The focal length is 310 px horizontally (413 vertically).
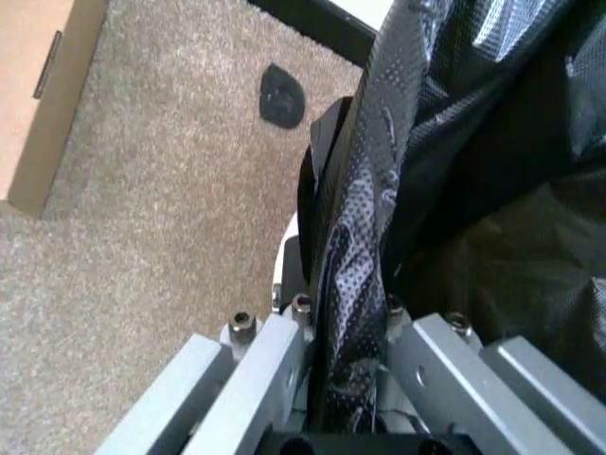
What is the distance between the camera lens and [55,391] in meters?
0.26

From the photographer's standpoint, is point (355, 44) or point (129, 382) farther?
point (355, 44)

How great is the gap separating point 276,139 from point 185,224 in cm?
13.5

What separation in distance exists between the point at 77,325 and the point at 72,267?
1.56 inches

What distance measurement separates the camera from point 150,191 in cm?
31.3

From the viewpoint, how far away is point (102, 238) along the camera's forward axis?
0.29m

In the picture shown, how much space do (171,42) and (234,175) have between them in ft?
0.44

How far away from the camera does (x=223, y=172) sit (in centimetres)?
34.7

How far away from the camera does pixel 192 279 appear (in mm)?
315

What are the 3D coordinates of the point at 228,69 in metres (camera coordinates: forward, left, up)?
(0.368, 0.087, 0.145)

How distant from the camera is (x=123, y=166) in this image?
1.007 feet

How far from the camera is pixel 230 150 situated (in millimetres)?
354

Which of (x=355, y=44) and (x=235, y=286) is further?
(x=355, y=44)

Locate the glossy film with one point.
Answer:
(379, 170)

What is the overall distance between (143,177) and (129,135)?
0.121ft

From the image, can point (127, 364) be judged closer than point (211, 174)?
Yes

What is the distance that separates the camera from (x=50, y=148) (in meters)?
0.27

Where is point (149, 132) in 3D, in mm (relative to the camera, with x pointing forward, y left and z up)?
(322, 161, 78)
